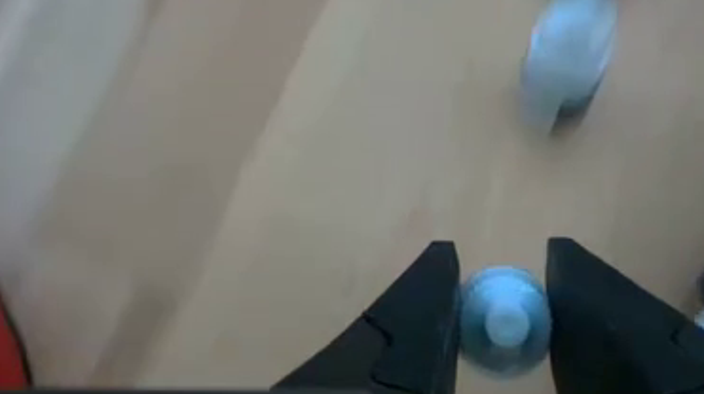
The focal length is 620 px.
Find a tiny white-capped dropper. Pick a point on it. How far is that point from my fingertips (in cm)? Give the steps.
Where the fingertips would meet: pixel (484, 269), depth ≈ 11.0 cm
Tiny white-capped dropper: pixel (500, 322), depth ≈ 9.2 cm
Ahead = object depth − fingertip depth = 9.2 − 11.0 = -1.8 cm
Right of the fingertips ≈ 0.1 cm
Down from the fingertips ≈ 0.5 cm
Straight-line distance = √(ahead² + right² + down²) = √((-1.8)² + 0.1² + 0.5²) = 1.9 cm
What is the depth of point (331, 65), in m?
0.168
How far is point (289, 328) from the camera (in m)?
0.149
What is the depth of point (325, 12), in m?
0.173
